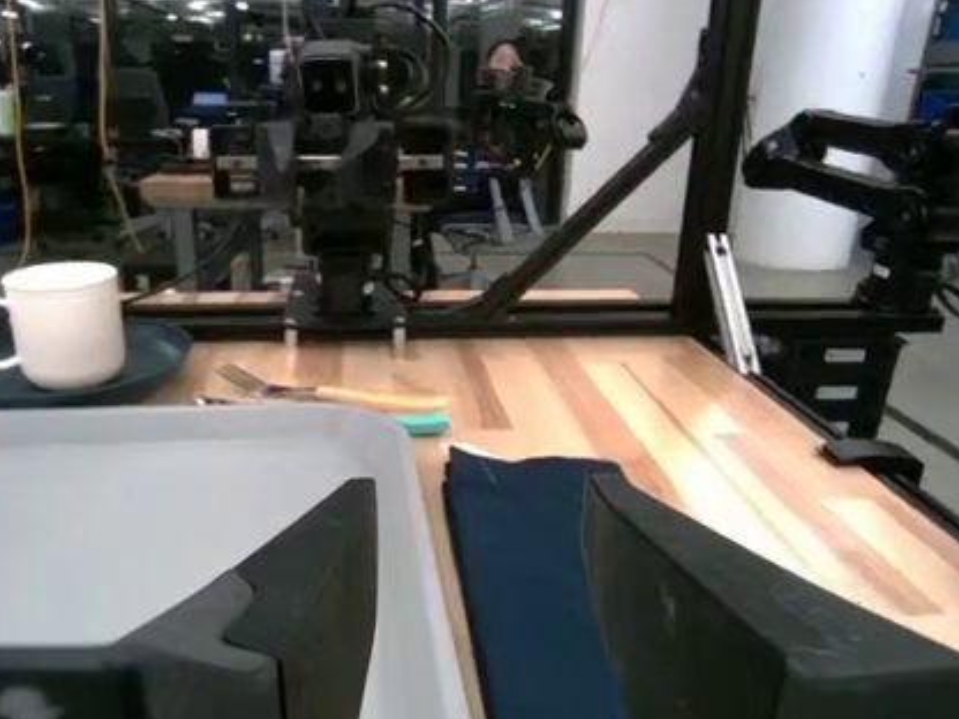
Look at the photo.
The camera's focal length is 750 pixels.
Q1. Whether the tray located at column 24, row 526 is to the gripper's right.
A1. no

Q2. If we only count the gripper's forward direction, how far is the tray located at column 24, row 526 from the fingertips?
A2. 28.3 cm

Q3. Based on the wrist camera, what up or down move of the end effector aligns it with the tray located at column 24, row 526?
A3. down by 17.4 cm

